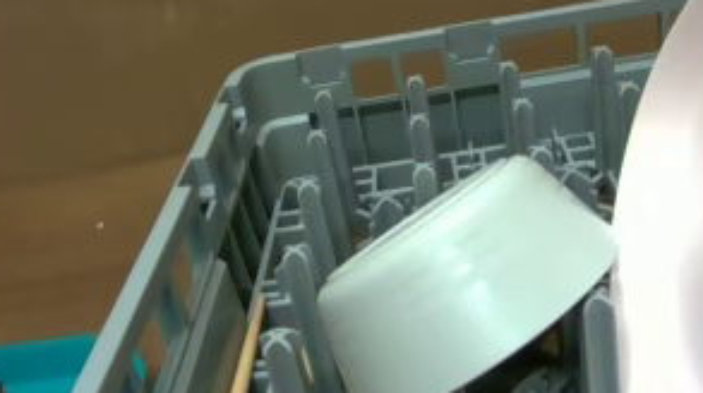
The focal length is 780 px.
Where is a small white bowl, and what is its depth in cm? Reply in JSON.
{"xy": [457, 286], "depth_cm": 23.8}
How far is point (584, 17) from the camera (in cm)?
46.9
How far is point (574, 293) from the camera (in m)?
0.237
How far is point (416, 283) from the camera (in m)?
0.242
